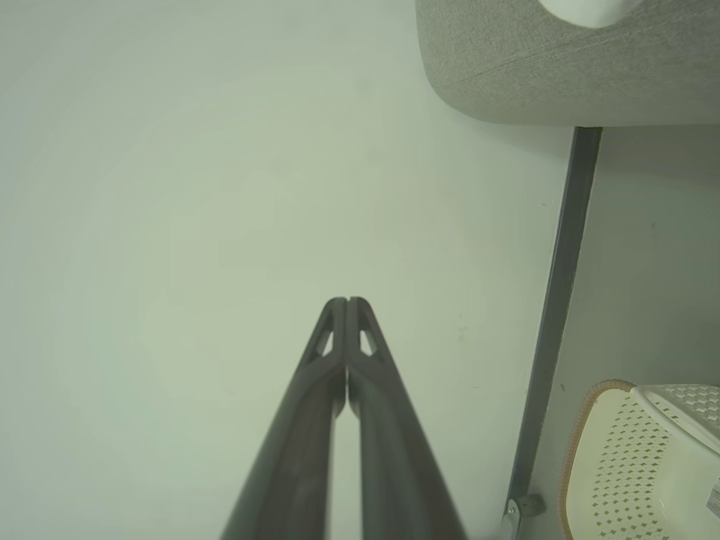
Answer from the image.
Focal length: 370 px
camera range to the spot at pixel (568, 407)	718 mm
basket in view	yes
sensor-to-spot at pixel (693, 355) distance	462 mm
